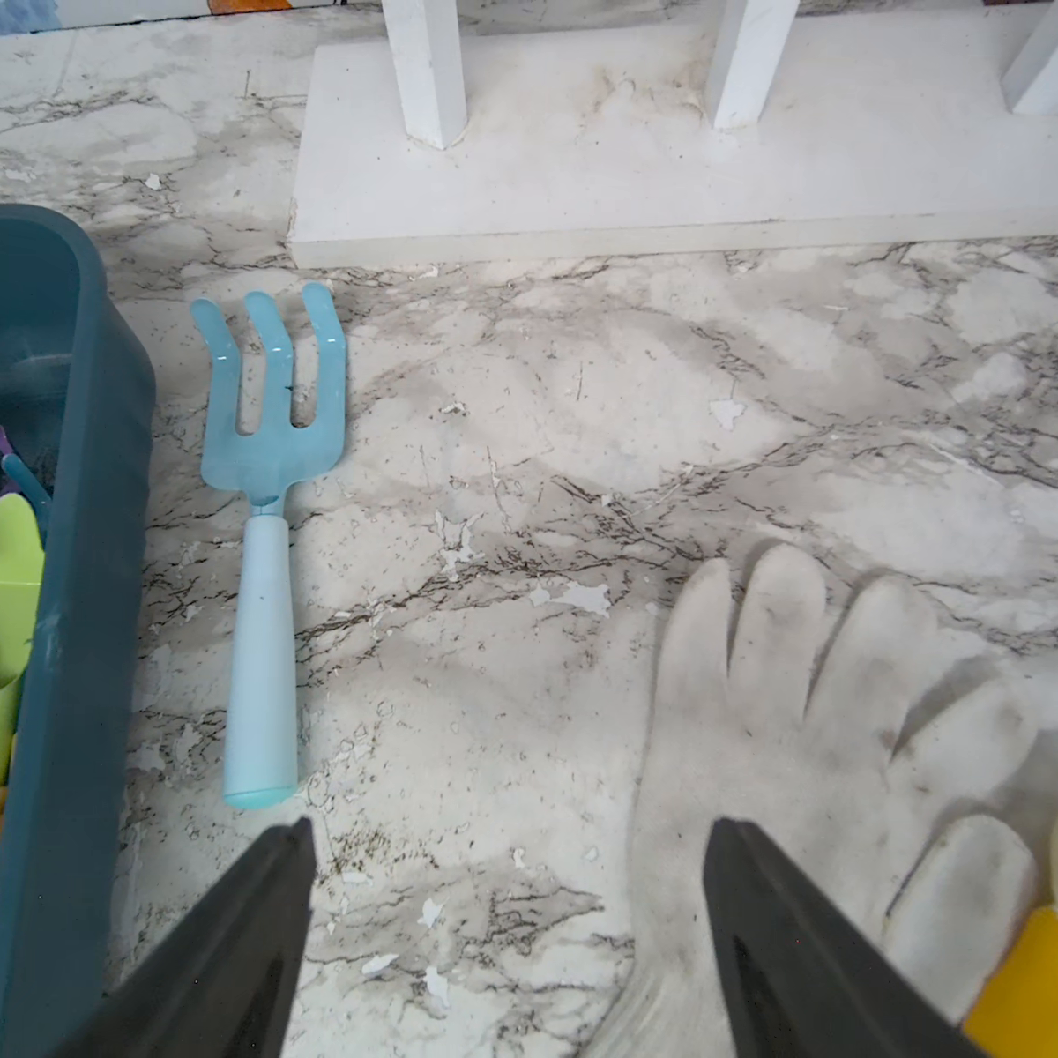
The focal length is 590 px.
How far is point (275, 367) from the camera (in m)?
0.287
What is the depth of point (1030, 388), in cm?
27.0
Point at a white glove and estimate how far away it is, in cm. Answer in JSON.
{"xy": [773, 758], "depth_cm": 21.3}
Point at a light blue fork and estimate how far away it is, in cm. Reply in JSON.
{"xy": [286, 453], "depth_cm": 26.5}
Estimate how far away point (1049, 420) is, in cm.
26.4
